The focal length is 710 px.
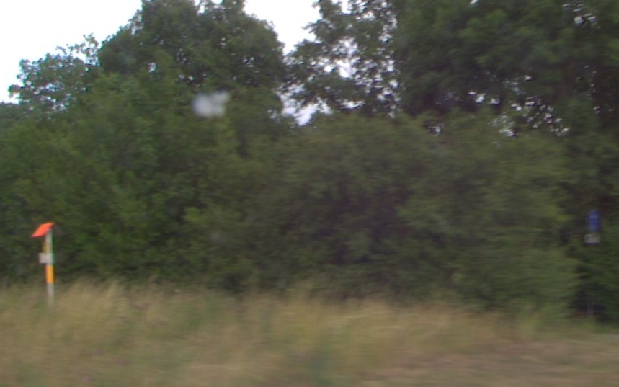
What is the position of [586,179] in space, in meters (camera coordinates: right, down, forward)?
(7.25, -0.38, 17.96)

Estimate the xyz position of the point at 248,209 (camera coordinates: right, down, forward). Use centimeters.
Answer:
(-143, 39, 1721)

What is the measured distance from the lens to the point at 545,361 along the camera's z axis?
351 inches

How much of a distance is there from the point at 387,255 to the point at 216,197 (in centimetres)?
532

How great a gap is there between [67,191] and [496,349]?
12540 mm

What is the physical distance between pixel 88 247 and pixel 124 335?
9.84 metres

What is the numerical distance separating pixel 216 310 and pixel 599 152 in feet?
35.0

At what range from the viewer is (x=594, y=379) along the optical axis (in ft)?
24.7

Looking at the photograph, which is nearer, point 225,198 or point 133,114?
point 225,198

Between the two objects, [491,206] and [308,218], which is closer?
[491,206]

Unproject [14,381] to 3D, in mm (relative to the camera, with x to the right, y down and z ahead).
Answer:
(-3412, 2120, 8502)

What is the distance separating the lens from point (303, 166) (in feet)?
45.6

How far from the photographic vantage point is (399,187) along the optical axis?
572 inches

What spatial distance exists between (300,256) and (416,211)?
10.5ft

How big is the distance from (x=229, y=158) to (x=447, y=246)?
6266 millimetres

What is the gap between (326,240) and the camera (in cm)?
1551

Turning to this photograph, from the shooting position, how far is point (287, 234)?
17.0 m

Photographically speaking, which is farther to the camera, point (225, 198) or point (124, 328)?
point (225, 198)

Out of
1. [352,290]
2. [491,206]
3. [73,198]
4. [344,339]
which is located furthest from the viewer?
[73,198]

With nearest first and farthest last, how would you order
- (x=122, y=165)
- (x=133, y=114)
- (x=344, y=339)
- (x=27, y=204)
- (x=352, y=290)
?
(x=344, y=339), (x=352, y=290), (x=122, y=165), (x=133, y=114), (x=27, y=204)

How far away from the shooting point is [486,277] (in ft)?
42.6

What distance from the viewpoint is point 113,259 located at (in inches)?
751

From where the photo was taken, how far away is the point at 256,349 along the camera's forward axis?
8.71 meters
